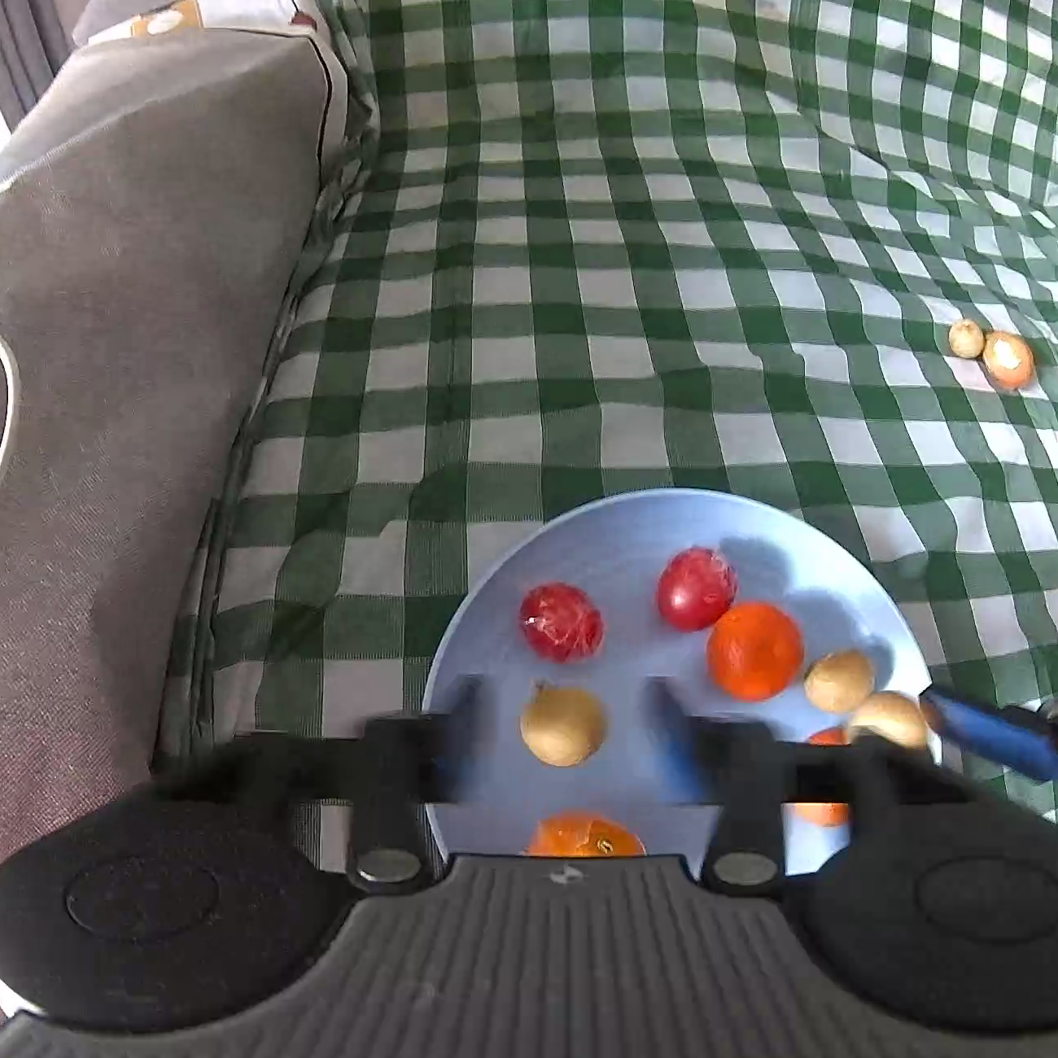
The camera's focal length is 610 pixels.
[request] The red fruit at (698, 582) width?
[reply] About 32 mm.
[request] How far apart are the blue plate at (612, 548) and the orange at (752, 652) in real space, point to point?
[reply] About 68 mm.
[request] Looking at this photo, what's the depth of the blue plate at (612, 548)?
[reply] About 237 mm.
